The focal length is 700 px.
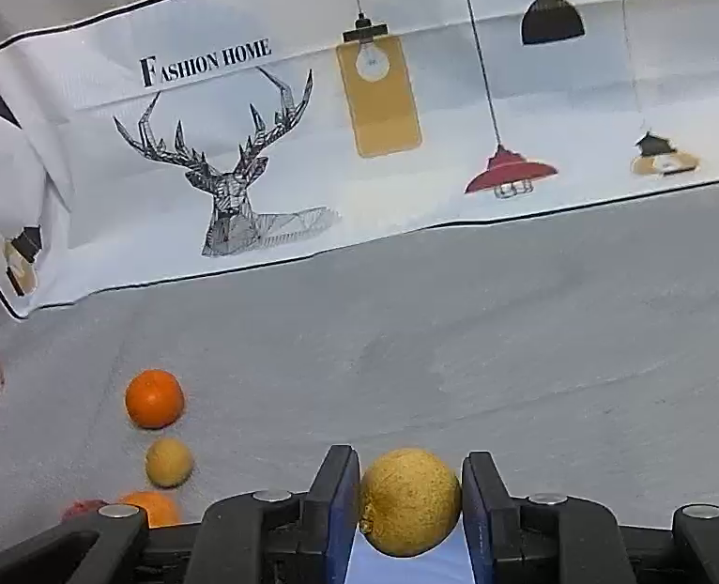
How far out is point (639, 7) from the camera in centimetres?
55.8

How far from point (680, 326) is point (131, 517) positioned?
373 millimetres

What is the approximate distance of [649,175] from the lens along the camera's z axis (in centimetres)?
54.8

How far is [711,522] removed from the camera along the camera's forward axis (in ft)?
0.27

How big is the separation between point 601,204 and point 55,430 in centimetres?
43.9

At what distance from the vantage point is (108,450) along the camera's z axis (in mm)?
417

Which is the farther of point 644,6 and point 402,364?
point 644,6

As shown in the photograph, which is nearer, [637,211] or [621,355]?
[621,355]

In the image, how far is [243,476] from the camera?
1.244 feet

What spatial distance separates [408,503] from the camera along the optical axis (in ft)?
0.42

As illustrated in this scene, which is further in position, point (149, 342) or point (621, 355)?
point (149, 342)

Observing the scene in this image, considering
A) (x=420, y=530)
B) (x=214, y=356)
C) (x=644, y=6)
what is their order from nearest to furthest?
1. (x=420, y=530)
2. (x=214, y=356)
3. (x=644, y=6)

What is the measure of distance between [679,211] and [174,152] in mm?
455

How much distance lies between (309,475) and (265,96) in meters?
0.40

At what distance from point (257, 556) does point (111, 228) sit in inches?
25.16

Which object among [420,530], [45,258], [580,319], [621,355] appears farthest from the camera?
[45,258]

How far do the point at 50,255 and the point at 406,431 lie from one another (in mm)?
446

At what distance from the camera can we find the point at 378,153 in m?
0.65

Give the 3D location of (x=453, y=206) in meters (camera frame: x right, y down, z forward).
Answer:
(0.079, -0.072, 0.584)

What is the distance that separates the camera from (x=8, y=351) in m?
0.54

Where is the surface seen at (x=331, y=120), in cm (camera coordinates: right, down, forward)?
(-2.7, -15.9, 64.4)

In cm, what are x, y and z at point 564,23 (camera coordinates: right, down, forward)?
(17.9, -24.1, 57.7)

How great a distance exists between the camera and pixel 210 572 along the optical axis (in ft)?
0.26
